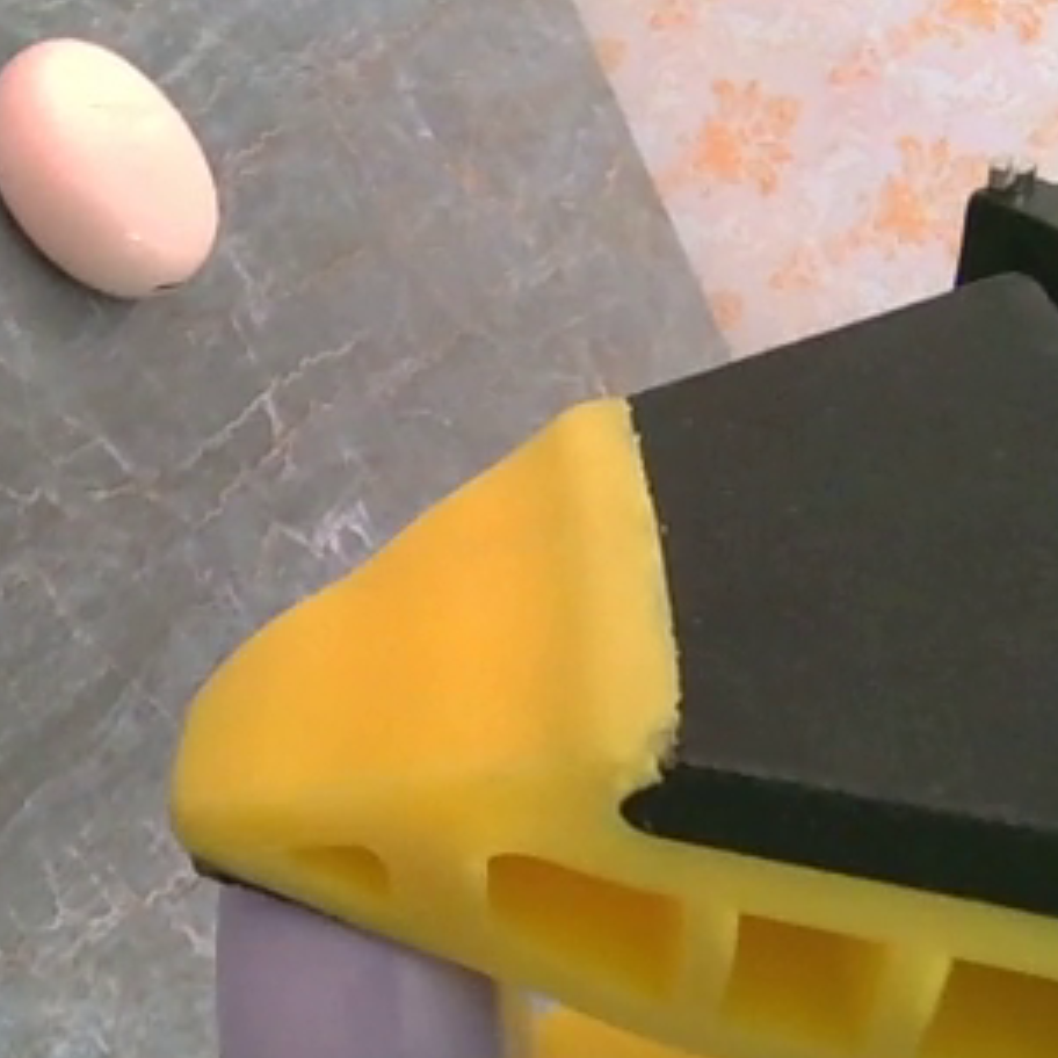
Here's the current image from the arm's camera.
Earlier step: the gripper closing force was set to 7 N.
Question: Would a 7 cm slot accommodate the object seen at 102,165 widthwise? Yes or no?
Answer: yes

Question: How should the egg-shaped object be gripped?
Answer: Gently, in case it's fragile

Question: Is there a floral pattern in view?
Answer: Yes, there are orange floral shapes on a pale surface.

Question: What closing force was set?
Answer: 7 N

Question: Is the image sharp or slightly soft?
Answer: Slightly soft

